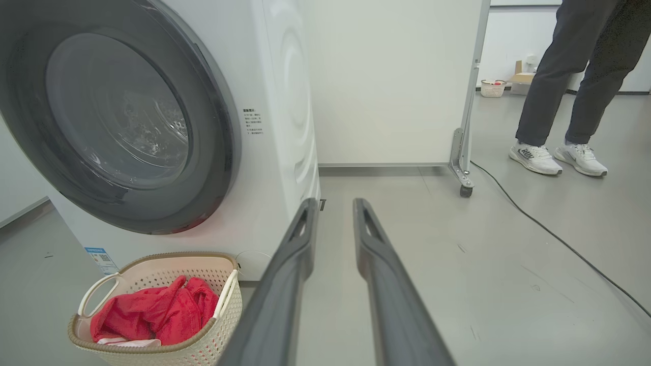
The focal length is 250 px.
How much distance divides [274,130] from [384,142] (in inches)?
28.80

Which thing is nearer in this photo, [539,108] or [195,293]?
[195,293]

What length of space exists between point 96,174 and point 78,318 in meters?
0.30

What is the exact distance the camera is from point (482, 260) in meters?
0.70

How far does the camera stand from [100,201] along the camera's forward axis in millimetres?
543

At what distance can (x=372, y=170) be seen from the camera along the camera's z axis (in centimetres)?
126.4

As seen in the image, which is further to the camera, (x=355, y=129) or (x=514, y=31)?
(x=514, y=31)

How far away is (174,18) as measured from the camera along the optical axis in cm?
35.0

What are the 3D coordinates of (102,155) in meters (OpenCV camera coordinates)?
(-0.480, -0.103, 0.525)

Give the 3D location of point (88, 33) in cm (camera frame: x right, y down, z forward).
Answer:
(-37.4, -26.7, 37.0)

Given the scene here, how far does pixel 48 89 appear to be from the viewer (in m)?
0.44

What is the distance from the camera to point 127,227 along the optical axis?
565mm

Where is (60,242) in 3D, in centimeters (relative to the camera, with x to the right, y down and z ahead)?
(-103.8, 15.4, 93.2)

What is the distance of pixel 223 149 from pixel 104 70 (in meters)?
0.26

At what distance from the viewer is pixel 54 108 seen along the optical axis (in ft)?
1.52

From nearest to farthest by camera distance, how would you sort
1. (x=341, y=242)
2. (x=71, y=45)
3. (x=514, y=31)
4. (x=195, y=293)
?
(x=71, y=45) → (x=195, y=293) → (x=341, y=242) → (x=514, y=31)

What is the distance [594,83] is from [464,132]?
678 millimetres

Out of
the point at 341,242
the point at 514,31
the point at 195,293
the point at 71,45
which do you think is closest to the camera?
the point at 71,45

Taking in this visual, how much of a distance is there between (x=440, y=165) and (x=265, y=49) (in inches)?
36.86

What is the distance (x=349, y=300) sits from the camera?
63.6 cm

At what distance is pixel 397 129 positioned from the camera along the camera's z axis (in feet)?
3.45

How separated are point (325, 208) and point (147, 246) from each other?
60.1 centimetres

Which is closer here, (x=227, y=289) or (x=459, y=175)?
(x=227, y=289)
